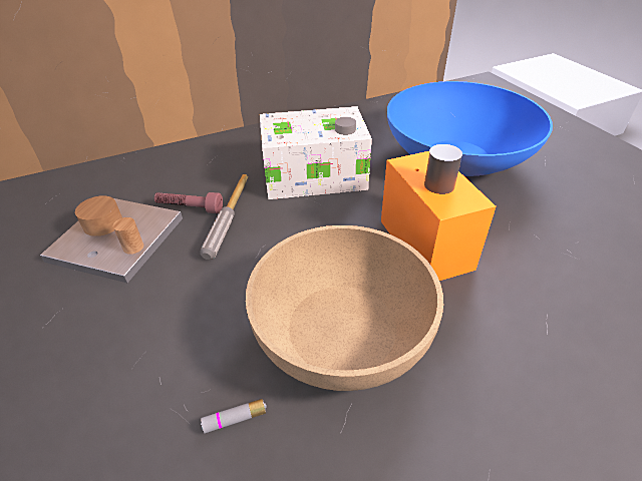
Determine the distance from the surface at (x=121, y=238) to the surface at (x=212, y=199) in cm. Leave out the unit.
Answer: 10
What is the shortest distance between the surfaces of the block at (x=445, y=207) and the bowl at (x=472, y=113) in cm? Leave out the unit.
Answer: 3
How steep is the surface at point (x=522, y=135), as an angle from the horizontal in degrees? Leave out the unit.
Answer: 47
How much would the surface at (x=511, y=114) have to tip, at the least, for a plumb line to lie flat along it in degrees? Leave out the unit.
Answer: 35
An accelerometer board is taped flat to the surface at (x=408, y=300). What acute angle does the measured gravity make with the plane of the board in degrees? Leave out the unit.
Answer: 42
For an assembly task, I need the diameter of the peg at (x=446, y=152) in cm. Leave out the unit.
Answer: 3
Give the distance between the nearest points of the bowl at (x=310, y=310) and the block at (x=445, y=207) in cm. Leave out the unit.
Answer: 2
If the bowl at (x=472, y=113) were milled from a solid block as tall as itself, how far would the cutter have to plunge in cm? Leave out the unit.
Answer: 6
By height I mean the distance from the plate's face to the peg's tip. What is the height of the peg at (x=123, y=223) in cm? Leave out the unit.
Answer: 3
